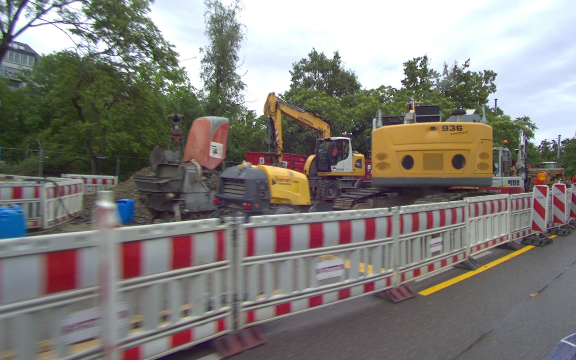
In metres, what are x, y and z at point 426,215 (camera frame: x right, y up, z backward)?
(1.95, -0.48, -4.77)

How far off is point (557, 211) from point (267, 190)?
764cm

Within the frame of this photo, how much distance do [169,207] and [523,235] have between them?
834 centimetres

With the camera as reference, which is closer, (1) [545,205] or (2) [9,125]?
(1) [545,205]

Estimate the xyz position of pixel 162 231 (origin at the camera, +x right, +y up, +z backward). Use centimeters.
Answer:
(-288, -114, -804)

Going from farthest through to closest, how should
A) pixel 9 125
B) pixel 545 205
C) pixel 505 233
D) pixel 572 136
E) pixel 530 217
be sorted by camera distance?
pixel 572 136, pixel 9 125, pixel 545 205, pixel 530 217, pixel 505 233

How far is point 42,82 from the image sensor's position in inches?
1397

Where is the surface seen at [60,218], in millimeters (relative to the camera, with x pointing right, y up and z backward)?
(-5485, -889, -8432)

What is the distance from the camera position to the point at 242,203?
7.33 meters

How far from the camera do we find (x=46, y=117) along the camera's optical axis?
1604 inches

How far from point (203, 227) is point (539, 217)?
7.94 meters

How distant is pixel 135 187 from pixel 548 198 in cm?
1074

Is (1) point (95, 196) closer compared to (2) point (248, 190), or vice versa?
(2) point (248, 190)

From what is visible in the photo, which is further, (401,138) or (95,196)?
(95,196)

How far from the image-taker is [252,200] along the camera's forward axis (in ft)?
23.7

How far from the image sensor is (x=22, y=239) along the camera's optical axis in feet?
21.0

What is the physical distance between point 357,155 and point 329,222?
808cm

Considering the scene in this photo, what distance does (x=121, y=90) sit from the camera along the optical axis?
1987 centimetres

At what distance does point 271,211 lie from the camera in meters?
7.71

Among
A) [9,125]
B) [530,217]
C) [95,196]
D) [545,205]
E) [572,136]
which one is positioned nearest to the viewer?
[530,217]

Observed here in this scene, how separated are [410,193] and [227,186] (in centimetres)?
529

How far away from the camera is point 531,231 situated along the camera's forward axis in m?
7.83

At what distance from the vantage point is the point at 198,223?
9.74 meters
